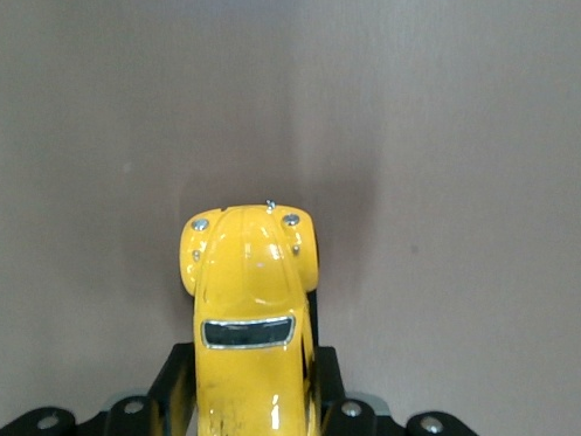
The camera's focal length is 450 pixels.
Find the distance between the spot at (167, 412) and the camera.
0.123 m
Please give distance of the spot at (30, 379) from the car at pixel (251, 334).
0.101 m
I'm wondering how far the spot at (9, 143) is from the spot at (208, 198).
0.077 m
How far do you reckon the spot at (167, 412) is from the spot at (37, 127)?
0.114 m
Camera-to-spot at (208, 198) range?
0.170 m
Work out how far the car at pixel (251, 334) is from the camera's viewpoint.
0.145 m
